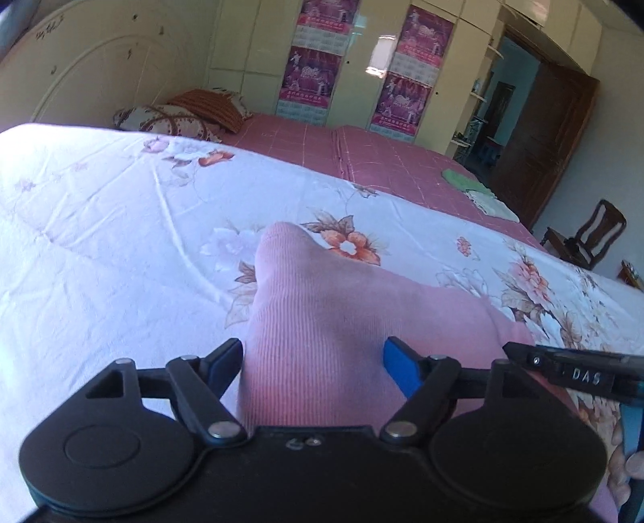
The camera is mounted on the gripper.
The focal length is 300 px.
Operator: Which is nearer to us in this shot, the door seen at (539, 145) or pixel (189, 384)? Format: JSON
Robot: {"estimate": "pixel (189, 384)"}
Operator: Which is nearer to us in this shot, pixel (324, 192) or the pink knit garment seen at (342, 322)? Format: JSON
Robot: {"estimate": "pink knit garment seen at (342, 322)"}
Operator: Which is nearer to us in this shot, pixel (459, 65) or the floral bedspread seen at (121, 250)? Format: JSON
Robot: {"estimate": "floral bedspread seen at (121, 250)"}
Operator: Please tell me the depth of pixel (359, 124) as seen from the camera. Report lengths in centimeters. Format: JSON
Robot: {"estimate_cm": 214.9}
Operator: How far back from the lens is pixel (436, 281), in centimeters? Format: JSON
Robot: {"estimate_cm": 27.4}
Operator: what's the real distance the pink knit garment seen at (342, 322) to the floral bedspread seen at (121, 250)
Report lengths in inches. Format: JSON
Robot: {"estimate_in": 6.9}
